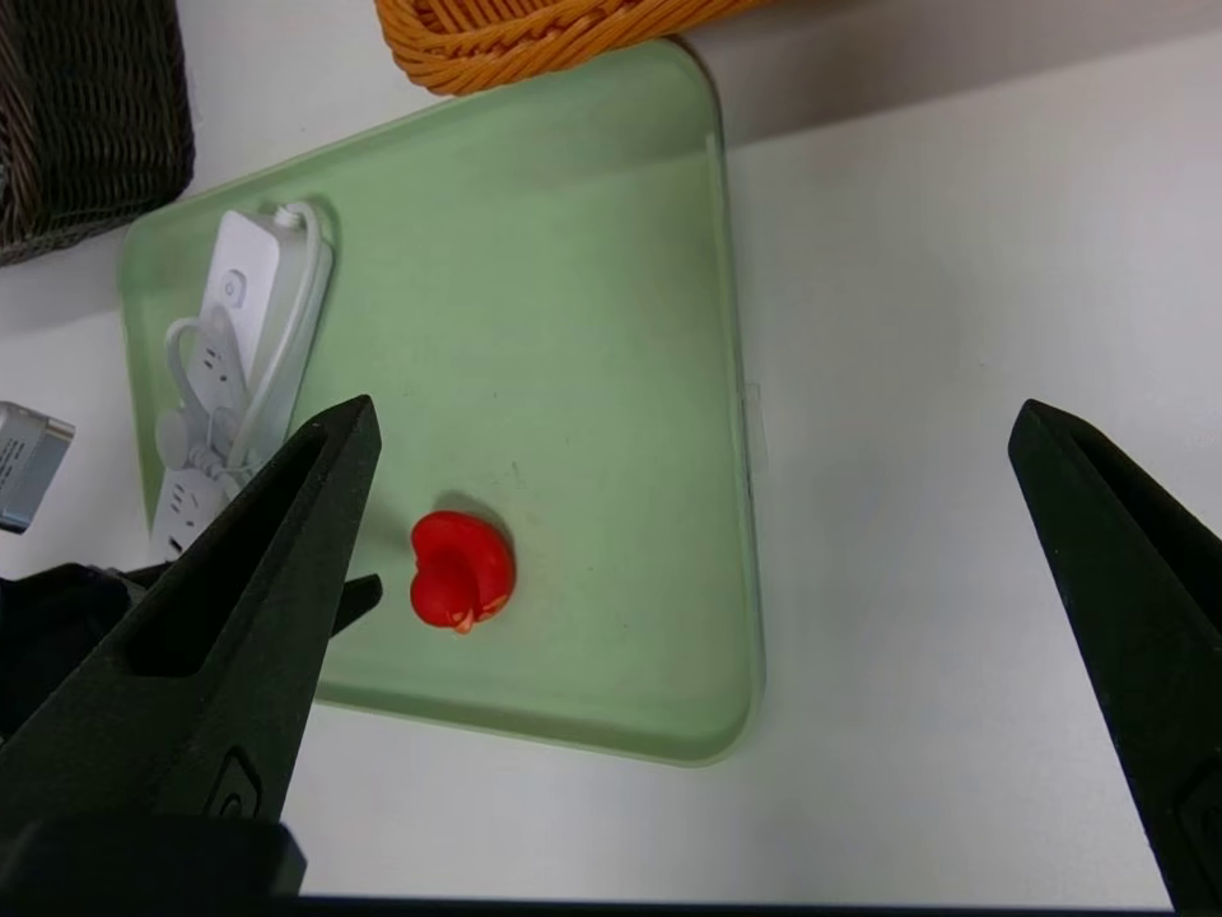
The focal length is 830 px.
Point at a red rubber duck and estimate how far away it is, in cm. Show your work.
Location: (463, 581)
Opposite edges: (461, 633), (464, 513)
Size in pixels = √((464 - 461)² + (633 - 513)²) = 120 px
Actual size ≈ 4.9 cm
Depth = focal length · actual size / size in pixels = 830 · 4.9 / 120 = 33.9 cm
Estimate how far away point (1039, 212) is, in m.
0.243
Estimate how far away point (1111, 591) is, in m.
0.091
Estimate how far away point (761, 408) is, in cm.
29.3
